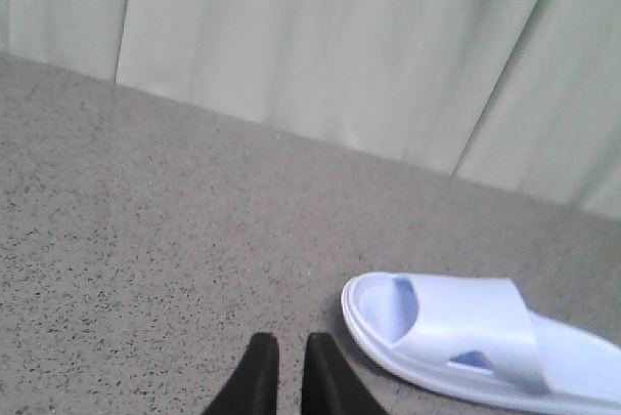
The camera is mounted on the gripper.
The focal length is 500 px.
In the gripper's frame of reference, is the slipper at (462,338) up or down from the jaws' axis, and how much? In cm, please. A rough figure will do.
11 down
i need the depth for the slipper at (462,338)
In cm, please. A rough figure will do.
33
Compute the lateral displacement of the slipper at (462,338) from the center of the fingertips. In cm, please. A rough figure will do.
11 right
